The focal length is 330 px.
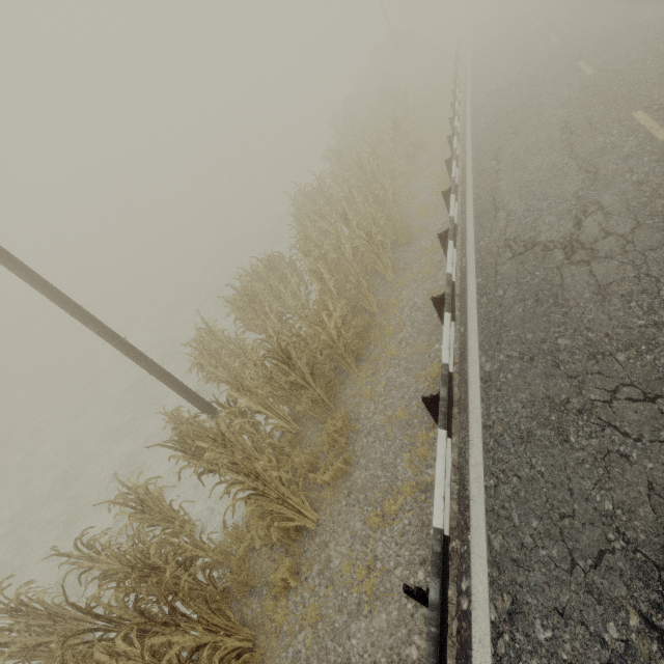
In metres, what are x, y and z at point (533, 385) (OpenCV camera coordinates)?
(2.71, 0.72, 4.45)

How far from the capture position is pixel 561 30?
14906 millimetres

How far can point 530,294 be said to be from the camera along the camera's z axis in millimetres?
5543

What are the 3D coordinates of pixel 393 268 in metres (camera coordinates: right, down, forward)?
(1.62, -1.68, 8.73)

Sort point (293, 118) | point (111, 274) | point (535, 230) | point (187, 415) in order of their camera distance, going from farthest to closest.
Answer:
1. point (293, 118)
2. point (111, 274)
3. point (187, 415)
4. point (535, 230)

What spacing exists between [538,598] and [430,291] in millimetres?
5417

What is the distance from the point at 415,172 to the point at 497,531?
1235 cm

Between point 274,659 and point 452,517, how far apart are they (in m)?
2.73

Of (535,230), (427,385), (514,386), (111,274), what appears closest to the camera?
(514,386)

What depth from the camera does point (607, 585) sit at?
2889 millimetres

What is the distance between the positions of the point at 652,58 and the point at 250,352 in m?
13.1

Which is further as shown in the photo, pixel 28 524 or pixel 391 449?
pixel 28 524

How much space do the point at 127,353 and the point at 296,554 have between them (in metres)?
5.45

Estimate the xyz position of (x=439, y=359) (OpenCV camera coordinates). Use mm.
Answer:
(1859, 476, 5746)

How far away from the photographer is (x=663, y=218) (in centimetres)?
516

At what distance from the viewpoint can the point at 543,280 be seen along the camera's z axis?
18.4 feet

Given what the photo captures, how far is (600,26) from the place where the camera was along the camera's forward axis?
1275 centimetres

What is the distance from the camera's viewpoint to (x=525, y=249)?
635 centimetres

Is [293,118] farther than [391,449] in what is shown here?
Yes

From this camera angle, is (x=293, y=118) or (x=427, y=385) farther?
(x=293, y=118)
